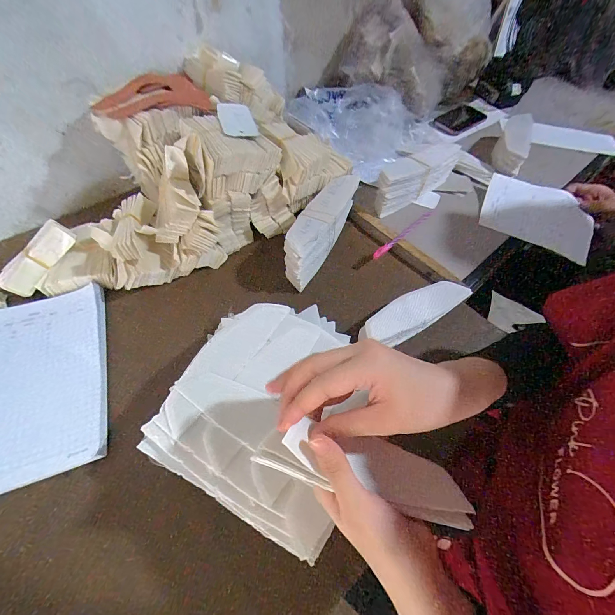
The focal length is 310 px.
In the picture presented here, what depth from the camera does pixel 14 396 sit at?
0.38m

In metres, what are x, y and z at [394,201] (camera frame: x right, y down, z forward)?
(0.159, -0.193, 0.564)

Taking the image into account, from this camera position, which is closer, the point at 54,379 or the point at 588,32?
the point at 54,379

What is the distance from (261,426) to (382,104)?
712 mm

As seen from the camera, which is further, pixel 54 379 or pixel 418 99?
pixel 418 99

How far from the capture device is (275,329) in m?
0.37

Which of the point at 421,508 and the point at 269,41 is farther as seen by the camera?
the point at 269,41

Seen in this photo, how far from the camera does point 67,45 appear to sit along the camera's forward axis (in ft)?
1.43

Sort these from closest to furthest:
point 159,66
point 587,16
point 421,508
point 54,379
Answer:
point 421,508, point 54,379, point 159,66, point 587,16

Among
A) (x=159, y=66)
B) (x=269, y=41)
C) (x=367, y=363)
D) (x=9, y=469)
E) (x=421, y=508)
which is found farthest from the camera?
(x=269, y=41)

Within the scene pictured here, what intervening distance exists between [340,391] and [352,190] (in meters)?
0.40

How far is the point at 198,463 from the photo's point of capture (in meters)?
0.29

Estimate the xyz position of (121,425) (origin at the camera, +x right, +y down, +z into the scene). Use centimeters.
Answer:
(-23.2, 14.7, 38.6)

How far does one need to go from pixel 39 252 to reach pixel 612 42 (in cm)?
131.7

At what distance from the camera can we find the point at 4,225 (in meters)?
0.52

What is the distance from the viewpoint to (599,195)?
1.897 ft

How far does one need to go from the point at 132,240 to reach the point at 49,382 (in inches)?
8.10

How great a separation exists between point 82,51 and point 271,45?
1.145 feet

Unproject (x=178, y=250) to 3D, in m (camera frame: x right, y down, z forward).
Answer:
(-0.189, -0.082, 0.451)

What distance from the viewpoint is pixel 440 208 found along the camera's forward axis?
1.953ft

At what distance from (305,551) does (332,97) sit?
774mm

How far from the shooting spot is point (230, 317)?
17.11 inches

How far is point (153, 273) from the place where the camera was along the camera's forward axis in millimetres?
460
